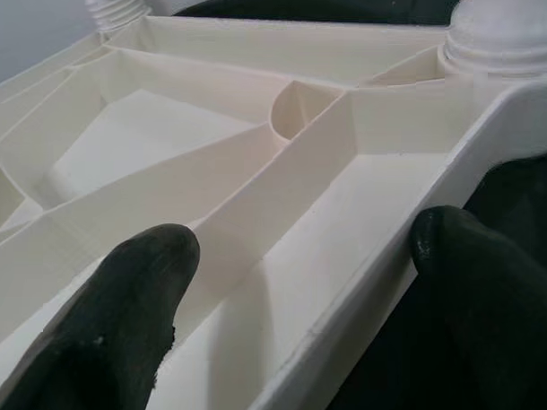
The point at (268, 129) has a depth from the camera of 6 in.
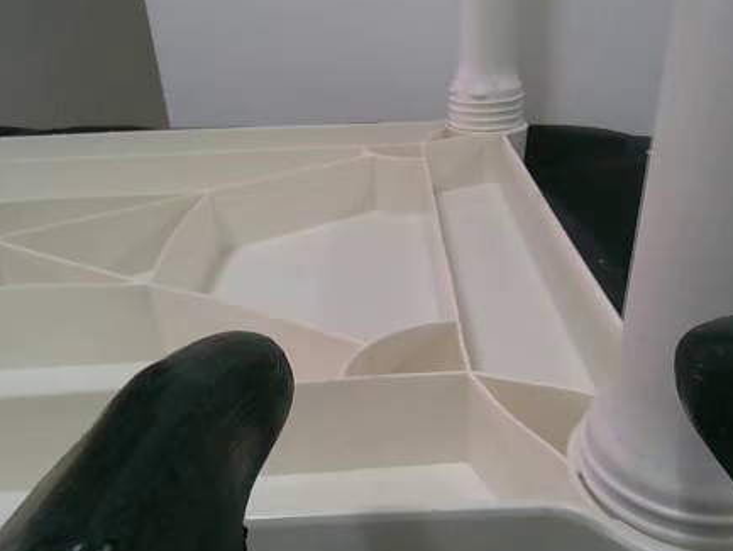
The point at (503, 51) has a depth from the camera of 17 in.
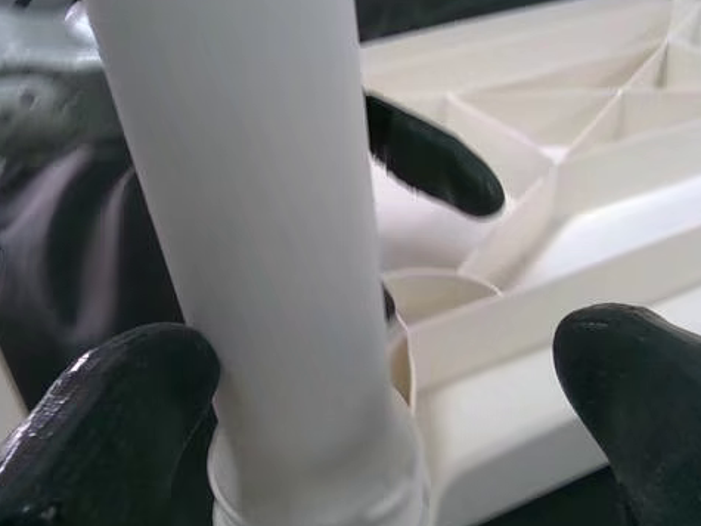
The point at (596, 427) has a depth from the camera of 4 in.
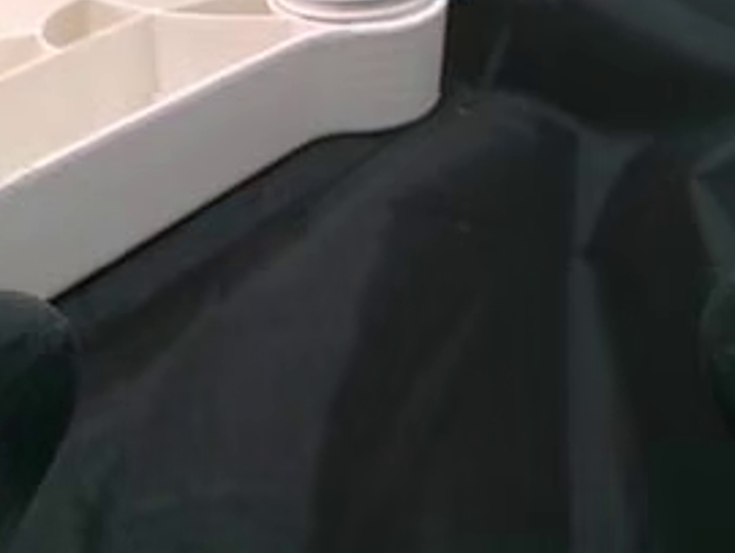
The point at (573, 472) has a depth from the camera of 7 in.
